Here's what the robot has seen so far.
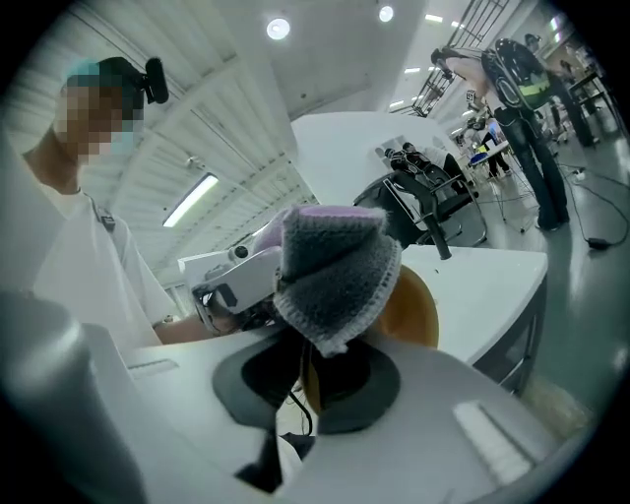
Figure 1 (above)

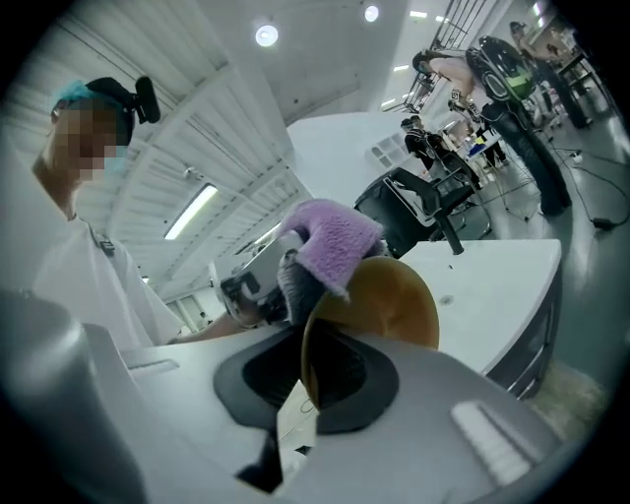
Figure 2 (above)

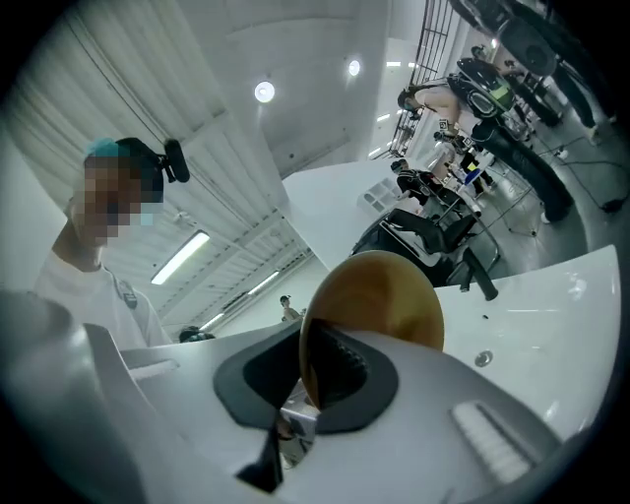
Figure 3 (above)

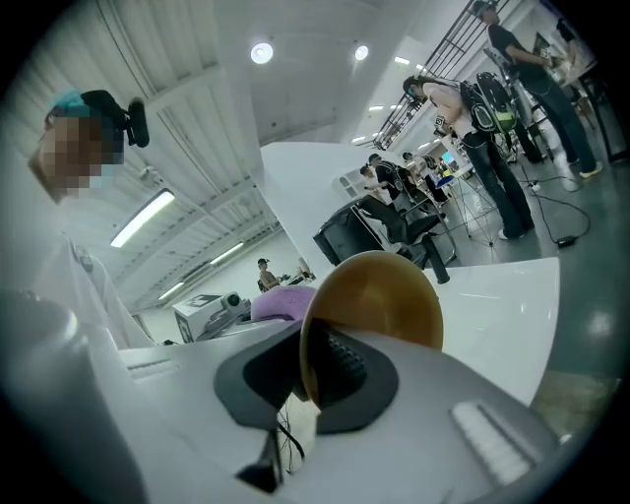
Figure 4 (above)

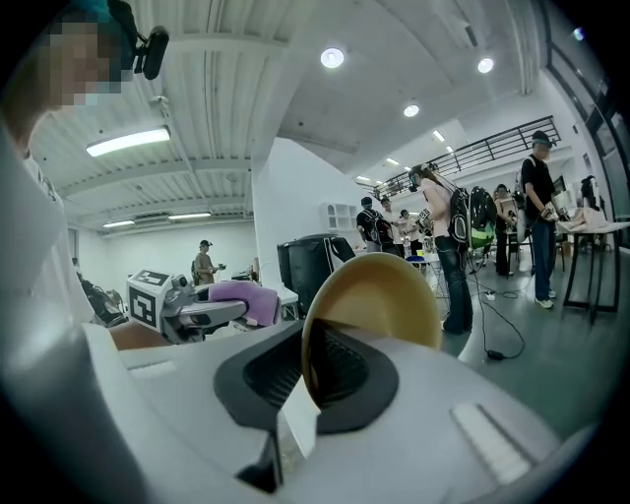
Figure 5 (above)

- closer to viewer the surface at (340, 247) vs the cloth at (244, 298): the cloth at (244, 298)
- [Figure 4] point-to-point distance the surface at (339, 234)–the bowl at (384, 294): 155 centimeters
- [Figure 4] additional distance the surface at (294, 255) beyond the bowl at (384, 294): 465 centimeters
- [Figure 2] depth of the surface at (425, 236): 144 centimeters
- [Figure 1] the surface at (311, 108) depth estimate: 464 centimeters
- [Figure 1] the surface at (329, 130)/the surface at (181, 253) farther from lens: the surface at (181, 253)
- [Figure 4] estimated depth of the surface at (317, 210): 278 centimeters
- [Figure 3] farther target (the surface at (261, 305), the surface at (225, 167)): the surface at (261, 305)
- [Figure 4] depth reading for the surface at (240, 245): 422 centimeters
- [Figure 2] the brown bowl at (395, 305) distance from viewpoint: 13 centimeters
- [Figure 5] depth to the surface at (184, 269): 362 centimeters
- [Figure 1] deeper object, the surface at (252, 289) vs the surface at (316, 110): the surface at (316, 110)
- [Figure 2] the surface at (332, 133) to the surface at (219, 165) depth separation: 94 centimeters
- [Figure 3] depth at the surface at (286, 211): 232 centimeters
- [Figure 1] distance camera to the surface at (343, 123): 269 centimeters
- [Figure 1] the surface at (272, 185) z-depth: 337 centimeters
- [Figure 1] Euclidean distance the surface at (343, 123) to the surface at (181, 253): 504 centimeters
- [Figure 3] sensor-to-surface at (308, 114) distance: 412 centimeters
